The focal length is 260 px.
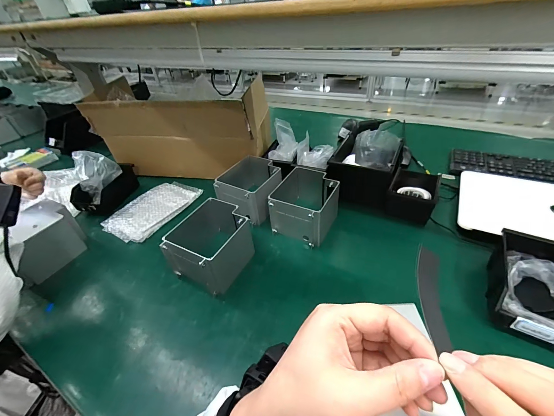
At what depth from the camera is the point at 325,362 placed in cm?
16.5

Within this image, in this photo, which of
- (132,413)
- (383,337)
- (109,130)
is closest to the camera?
(383,337)

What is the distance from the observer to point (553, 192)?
1.988 ft

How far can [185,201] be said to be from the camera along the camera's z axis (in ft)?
2.449

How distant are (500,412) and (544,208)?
668 mm

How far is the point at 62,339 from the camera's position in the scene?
48.4 cm

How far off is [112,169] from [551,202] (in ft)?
3.783

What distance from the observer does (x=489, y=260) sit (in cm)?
50.8

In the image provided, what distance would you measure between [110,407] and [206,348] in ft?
0.491

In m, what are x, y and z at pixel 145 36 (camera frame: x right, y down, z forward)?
(-0.293, -0.384, 0.579)

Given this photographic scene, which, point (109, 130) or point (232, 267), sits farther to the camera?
point (109, 130)

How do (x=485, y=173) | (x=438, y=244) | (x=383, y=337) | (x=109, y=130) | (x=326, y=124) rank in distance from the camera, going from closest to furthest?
1. (x=383, y=337)
2. (x=438, y=244)
3. (x=485, y=173)
4. (x=109, y=130)
5. (x=326, y=124)

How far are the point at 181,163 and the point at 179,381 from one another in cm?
64.5

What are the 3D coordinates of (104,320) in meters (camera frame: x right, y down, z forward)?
(-0.340, 0.221, 0.510)

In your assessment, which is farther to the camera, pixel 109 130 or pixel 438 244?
pixel 109 130

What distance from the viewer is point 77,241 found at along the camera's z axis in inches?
24.46

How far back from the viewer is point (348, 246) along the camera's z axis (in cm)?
59.3

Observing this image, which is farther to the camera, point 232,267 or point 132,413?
point 232,267

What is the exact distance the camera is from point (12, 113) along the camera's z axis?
51.99 inches

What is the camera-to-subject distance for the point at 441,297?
470 mm

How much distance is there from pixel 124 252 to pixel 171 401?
37.0 centimetres

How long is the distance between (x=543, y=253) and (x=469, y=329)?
0.675 ft

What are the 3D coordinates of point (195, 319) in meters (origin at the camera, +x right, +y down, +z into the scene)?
(-0.153, 0.209, 0.485)
